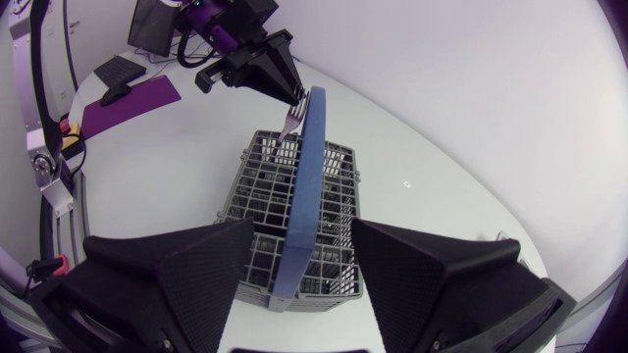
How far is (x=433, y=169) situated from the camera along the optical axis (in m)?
0.540

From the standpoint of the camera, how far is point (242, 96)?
2.049 ft

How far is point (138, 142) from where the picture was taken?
419 millimetres

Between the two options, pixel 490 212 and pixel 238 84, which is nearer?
pixel 238 84

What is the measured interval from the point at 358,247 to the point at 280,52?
0.797 ft

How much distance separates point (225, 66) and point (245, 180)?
0.141 metres

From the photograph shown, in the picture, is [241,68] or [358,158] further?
[358,158]

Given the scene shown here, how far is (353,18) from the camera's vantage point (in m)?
0.664

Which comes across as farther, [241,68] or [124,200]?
[124,200]

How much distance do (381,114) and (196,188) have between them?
595 mm

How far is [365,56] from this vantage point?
0.710m

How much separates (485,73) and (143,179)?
2.867 ft

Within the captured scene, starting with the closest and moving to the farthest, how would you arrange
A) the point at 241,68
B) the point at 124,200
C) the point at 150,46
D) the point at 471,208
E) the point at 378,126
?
the point at 241,68, the point at 124,200, the point at 471,208, the point at 378,126, the point at 150,46

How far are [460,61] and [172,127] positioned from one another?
0.803 metres

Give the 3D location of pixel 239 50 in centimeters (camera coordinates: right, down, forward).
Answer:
(-7.5, -13.2, 22.6)

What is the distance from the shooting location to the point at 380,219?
0.394 meters

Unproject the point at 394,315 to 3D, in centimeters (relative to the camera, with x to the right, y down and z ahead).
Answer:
(3.3, 5.5, 6.3)

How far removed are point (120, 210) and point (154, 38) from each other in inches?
30.77

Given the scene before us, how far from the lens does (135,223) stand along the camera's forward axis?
0.954ft

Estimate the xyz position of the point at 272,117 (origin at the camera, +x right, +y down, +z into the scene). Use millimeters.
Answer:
(-85, -125, 569)

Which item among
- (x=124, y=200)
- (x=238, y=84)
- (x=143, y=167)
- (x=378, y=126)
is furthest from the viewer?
(x=378, y=126)

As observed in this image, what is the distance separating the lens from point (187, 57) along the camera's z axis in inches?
32.16

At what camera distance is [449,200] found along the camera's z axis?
46.3 centimetres
